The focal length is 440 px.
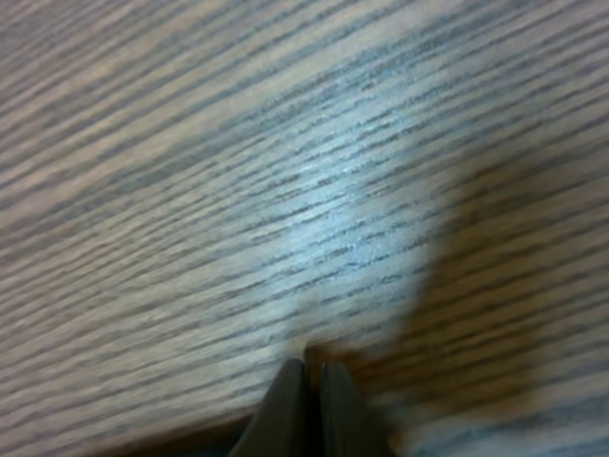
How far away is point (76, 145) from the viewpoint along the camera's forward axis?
0.118 meters

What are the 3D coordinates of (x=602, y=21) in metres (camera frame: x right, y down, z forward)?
(0.059, -0.041, 0.084)

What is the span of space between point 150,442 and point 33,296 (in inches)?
2.05

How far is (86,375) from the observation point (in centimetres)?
12.2

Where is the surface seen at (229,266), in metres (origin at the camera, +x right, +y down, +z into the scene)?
(-0.018, 0.009, 0.109)

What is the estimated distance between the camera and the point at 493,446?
0.095 meters

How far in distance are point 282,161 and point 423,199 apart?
0.109 ft

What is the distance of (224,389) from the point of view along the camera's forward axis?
11.1 cm

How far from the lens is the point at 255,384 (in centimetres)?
10.9

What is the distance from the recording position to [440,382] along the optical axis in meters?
0.097

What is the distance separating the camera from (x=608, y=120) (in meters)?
0.085

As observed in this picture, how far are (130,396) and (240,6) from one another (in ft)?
0.338

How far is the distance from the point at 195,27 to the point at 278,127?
3.3cm

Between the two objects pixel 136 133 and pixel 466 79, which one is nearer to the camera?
pixel 466 79

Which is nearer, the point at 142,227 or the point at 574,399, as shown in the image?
the point at 574,399

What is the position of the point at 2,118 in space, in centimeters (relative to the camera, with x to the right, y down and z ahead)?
(-8.5, -3.1, 12.4)

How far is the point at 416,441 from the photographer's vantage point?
0.326 feet

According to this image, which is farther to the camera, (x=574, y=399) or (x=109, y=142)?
(x=109, y=142)

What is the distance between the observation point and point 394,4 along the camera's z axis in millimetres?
94

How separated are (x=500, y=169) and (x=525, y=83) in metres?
0.018
